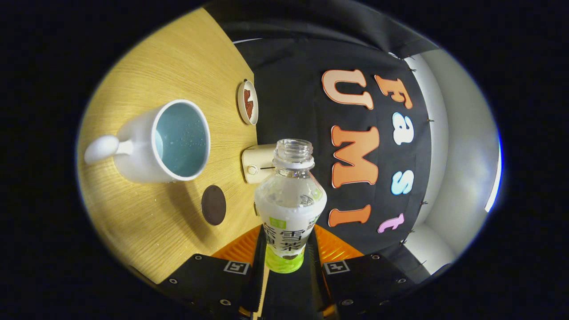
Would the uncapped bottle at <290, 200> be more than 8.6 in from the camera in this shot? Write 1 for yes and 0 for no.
0
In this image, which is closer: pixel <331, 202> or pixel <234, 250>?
pixel <234, 250>
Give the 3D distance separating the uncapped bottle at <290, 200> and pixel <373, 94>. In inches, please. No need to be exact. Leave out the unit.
37
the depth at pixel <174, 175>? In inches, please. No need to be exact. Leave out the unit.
3
